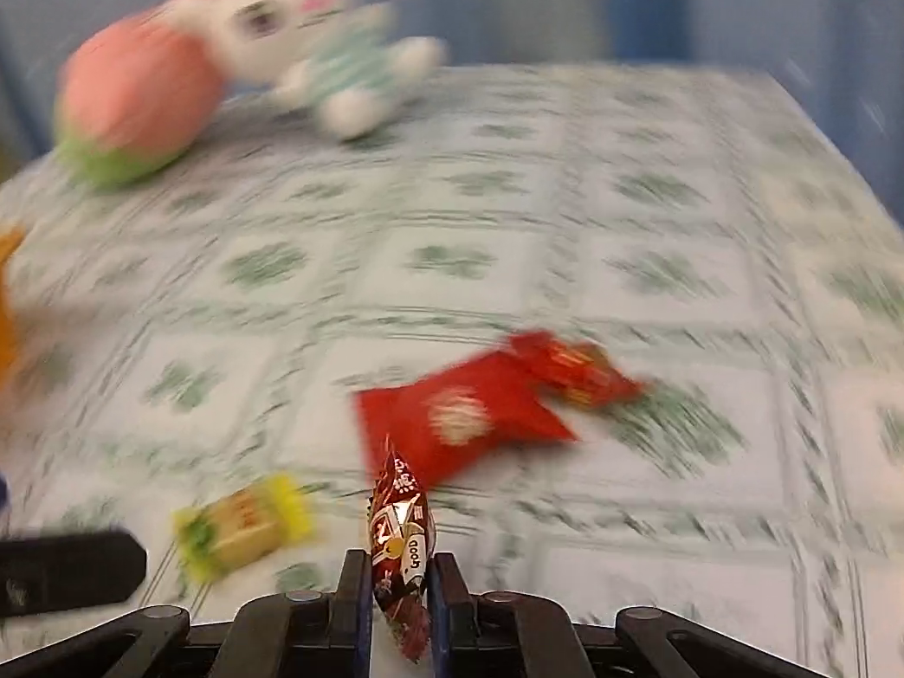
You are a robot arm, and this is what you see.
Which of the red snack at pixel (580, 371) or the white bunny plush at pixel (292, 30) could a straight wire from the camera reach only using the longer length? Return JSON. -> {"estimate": "the white bunny plush"}
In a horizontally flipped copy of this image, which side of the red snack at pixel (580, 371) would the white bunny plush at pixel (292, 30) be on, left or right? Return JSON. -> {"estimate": "right"}
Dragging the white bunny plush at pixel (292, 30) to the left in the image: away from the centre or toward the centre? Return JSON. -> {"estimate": "away from the centre"}
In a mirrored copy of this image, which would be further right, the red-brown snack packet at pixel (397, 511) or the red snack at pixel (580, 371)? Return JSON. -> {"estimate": "the red-brown snack packet"}
